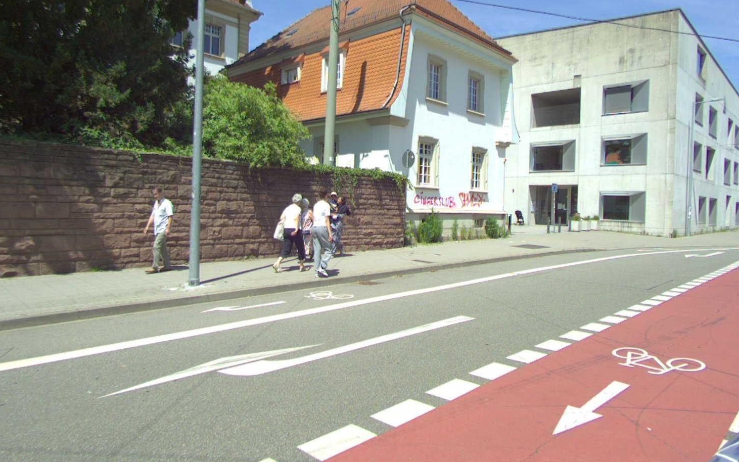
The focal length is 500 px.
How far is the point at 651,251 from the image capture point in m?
20.0

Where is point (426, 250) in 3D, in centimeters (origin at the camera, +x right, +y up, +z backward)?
(177, -59, -1607)

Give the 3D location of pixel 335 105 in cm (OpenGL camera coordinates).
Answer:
(-109, 383, -1574)

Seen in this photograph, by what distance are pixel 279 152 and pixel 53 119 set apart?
16.8ft

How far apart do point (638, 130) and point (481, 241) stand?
779 inches

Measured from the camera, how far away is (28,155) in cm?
846

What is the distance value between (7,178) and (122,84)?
381 centimetres

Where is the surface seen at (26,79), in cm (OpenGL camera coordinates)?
(-798, 339, -1091)

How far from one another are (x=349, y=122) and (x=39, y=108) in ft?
33.5

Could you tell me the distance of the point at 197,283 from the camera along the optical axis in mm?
8673

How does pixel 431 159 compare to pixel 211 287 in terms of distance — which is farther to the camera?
pixel 431 159

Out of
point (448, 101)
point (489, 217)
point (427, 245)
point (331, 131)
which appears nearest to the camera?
point (331, 131)

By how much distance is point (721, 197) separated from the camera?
1703 inches

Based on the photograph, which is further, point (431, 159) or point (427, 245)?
point (431, 159)

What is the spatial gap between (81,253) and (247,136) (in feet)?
14.8

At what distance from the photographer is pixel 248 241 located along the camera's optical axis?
12222mm

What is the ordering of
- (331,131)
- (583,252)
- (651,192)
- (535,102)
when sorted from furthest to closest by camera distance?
(535,102) → (651,192) → (583,252) → (331,131)

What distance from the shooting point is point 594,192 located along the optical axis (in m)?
35.3

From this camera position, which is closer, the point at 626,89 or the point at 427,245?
the point at 427,245

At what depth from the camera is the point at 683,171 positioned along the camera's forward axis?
3312cm

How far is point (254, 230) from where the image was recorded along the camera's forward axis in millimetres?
12314

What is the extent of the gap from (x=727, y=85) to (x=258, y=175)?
4645 centimetres

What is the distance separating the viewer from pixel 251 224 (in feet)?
40.2
